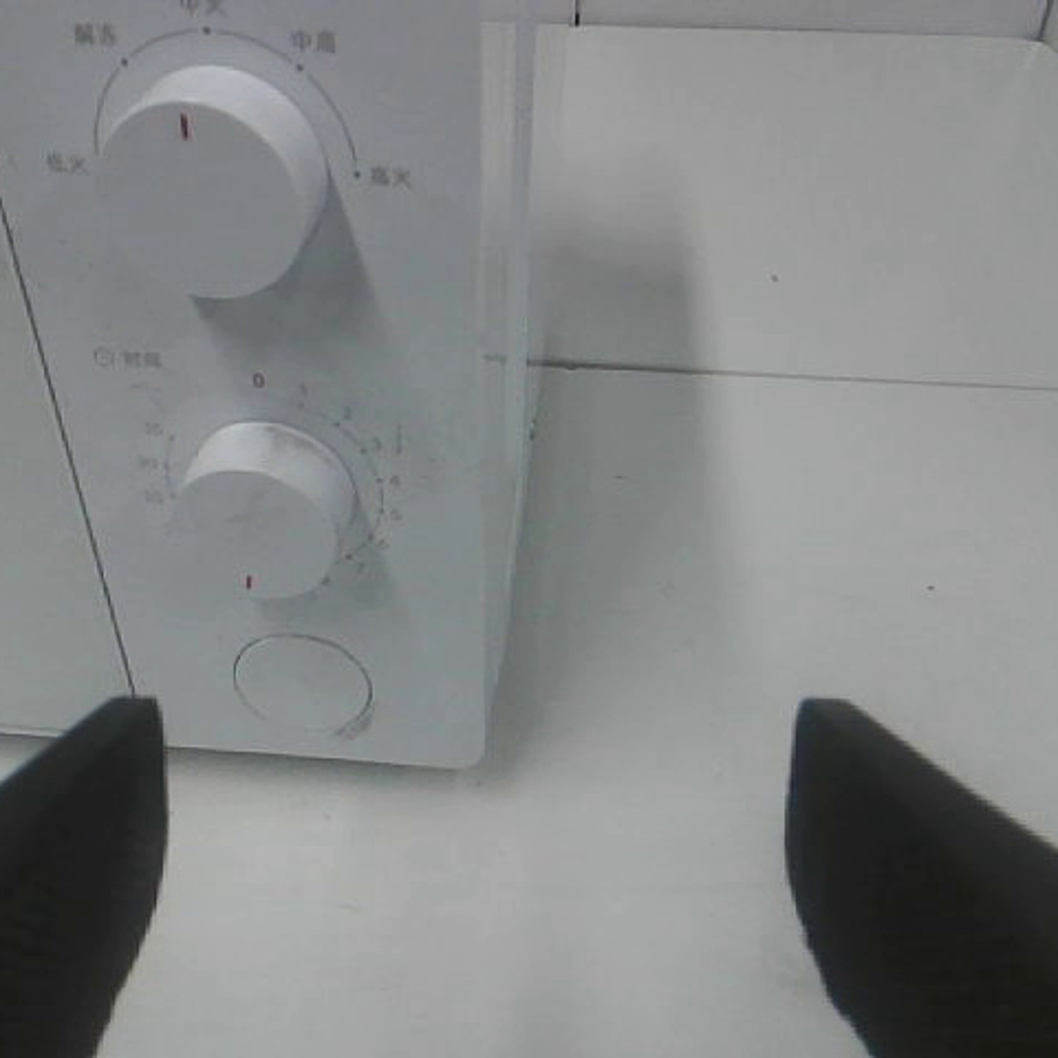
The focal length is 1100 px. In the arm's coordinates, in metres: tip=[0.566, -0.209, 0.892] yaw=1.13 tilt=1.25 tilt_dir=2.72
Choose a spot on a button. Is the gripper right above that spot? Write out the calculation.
Button: at (298, 684)
Going straight down, the gripper lands: below the image
Offset right in the image ≈ -0.048 m
Offset up in the image ≈ 0.114 m
Image right, in the arm's axes = (cos(yaw), sin(yaw)) = (cos(1.13), sin(1.13)) = (0.427, 0.904)
Image up, in the arm's axes = (-sin(yaw), cos(yaw)) = (-0.904, 0.427)
Move = offset right × image right + offset up × image up = -0.048 × (0.427, 0.904) + 0.114 × (-0.904, 0.427) = (-0.124, 0.005) m
Goal = tip + move = (0.566, -0.209) + (-0.124, 0.005) = (0.442, -0.204) m
Distance to move = √((-0.124)² + 0.005²) = 0.124 m
Lined up (within 0.02 m)? 0.124 ≥ 0.02, so no
